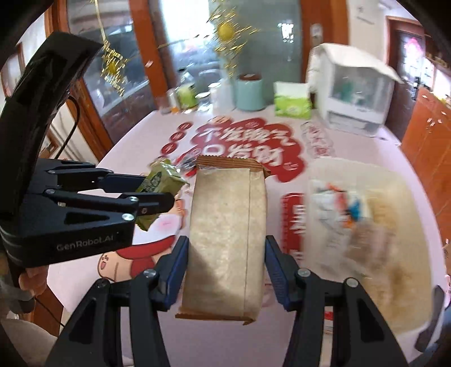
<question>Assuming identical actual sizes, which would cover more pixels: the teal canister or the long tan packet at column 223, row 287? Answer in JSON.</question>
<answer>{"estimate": "the long tan packet"}</answer>
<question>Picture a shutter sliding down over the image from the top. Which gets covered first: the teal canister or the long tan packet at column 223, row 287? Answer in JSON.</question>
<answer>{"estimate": "the teal canister"}</answer>
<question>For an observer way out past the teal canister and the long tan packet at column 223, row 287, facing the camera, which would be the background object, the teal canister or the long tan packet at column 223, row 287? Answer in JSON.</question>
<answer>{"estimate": "the long tan packet"}</answer>
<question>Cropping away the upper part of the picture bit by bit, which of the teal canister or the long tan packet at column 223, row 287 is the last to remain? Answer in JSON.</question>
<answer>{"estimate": "the long tan packet"}</answer>
